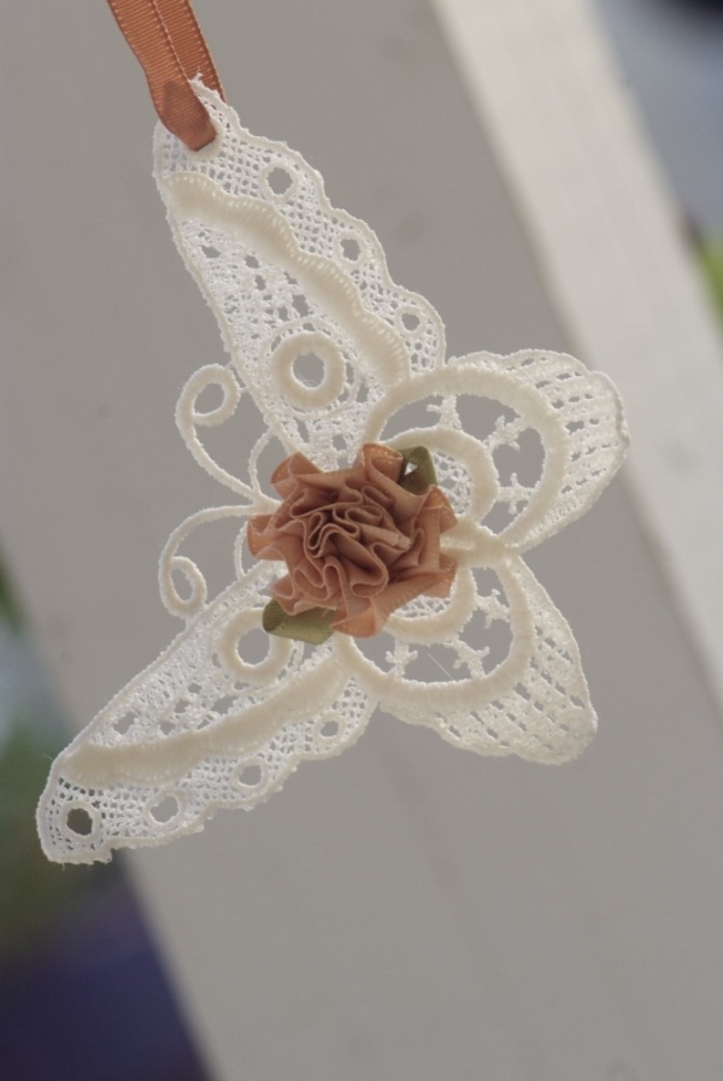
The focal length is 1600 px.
Hey, how wide's the brown fabric flower? 0.028 m
Kindly provide the distance between the brown fabric flower at pixel x=354, y=540 and the lace butterfly ornament at pixel x=340, y=522. 0.003 m
